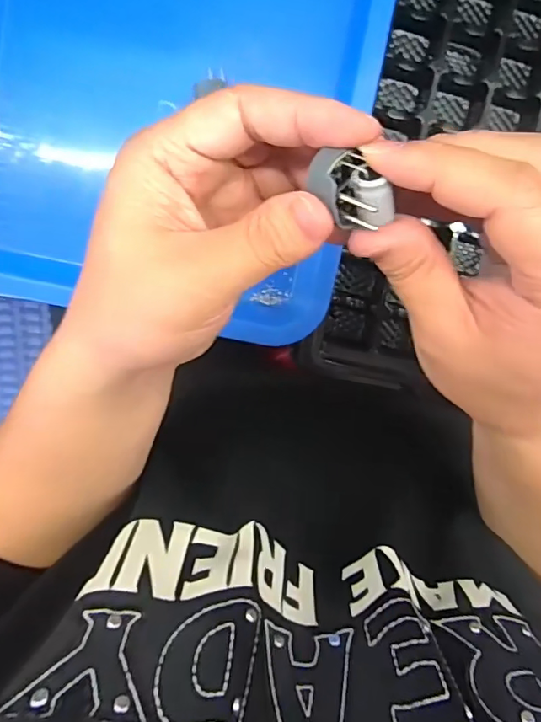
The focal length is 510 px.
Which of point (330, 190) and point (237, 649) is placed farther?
point (237, 649)

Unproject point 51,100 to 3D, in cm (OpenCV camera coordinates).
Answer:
(-14.9, -18.5, 35.7)

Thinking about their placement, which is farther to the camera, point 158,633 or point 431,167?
point 158,633

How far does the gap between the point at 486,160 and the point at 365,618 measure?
8.62 inches

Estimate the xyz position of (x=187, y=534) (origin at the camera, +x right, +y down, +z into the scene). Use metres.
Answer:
(-0.039, 0.084, 0.275)

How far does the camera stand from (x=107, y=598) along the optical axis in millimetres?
239

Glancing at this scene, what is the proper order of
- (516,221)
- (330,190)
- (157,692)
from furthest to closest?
(157,692)
(330,190)
(516,221)

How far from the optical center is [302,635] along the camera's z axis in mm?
258

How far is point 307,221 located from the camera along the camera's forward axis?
170mm

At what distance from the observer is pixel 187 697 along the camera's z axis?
0.211 meters

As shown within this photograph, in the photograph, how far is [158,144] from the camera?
0.580 feet

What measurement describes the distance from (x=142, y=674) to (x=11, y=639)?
0.206ft

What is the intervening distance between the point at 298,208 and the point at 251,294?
19.7 cm

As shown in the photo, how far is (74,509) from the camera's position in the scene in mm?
305

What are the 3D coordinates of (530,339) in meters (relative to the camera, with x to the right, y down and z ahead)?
(0.088, -0.008, 0.163)

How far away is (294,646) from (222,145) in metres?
0.222

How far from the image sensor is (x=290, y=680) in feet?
0.777

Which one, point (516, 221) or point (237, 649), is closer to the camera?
point (516, 221)

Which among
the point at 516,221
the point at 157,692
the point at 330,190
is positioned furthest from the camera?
the point at 157,692

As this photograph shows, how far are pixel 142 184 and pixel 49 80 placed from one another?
0.795 ft

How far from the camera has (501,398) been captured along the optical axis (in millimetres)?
187

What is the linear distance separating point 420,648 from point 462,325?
0.491 feet

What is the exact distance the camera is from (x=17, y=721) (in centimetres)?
19.7
